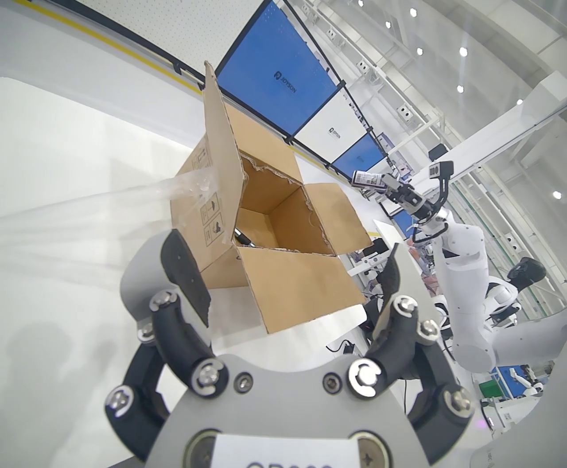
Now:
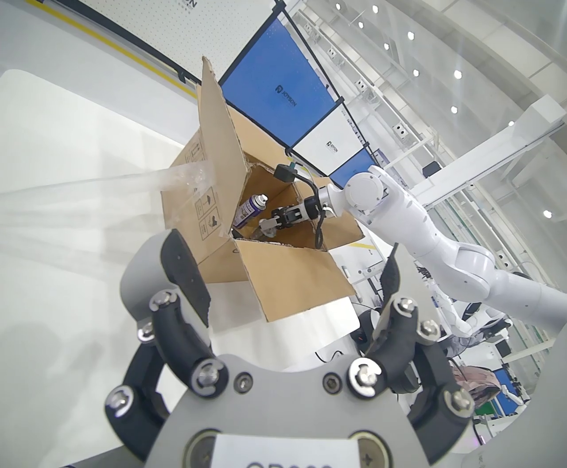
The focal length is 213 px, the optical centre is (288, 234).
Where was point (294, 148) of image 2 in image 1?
[295, 136]
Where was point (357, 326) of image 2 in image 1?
[364, 319]
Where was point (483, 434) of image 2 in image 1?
[491, 417]
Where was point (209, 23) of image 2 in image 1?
[203, 11]
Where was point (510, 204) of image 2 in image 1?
[519, 185]
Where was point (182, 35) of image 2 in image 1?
[175, 24]
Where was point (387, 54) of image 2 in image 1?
[389, 32]
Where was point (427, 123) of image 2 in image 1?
[432, 104]
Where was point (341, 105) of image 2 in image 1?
[342, 89]
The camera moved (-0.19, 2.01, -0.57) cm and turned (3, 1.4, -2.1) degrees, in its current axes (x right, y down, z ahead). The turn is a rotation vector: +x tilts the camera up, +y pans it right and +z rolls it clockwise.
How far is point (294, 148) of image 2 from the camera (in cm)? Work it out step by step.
Match in image 1: (295, 136)
Lens distortion: small
Without the rotation = (295, 136) rotated by (-3, -1.4, 2.1) degrees = (293, 149)
Disparity in x = 293 - 294 = -1 px, too small to triangulate
Estimated depth ≈ 343.4 cm
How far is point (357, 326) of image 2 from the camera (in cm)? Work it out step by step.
Match in image 1: (364, 319)
Lens distortion: small
Without the rotation = (364, 319) rotated by (-3, -1.4, 2.1) degrees = (356, 334)
Disparity in y = 334 - 326 = 8 px, too small to triangulate
Estimated depth ≈ 80.6 cm
